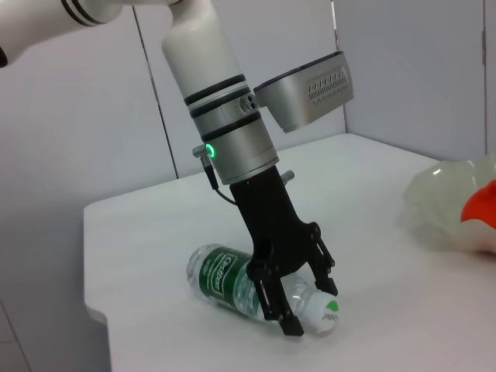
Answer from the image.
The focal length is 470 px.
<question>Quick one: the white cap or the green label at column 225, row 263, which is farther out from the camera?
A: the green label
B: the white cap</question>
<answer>A</answer>
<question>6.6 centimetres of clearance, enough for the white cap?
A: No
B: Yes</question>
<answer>B</answer>
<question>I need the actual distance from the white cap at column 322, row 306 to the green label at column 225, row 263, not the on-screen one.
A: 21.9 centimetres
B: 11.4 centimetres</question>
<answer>B</answer>
